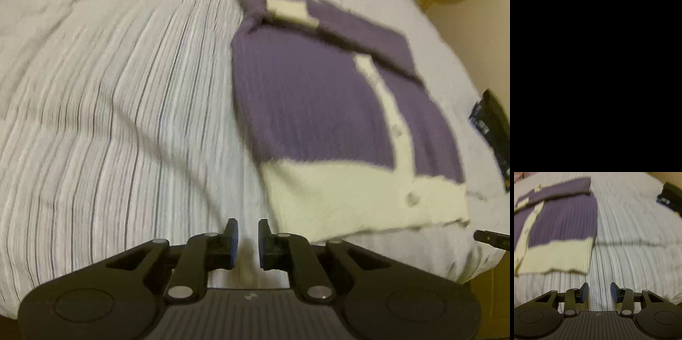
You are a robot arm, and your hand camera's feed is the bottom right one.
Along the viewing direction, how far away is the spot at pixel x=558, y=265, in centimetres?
18.5 cm
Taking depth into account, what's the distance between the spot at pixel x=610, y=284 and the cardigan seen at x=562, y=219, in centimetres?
21.2 cm
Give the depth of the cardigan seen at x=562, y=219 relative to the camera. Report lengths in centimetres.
24.7 cm
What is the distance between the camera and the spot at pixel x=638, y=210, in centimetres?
29.6 cm
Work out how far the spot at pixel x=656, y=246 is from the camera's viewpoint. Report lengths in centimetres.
22.9 cm
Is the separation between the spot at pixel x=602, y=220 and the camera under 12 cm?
nope
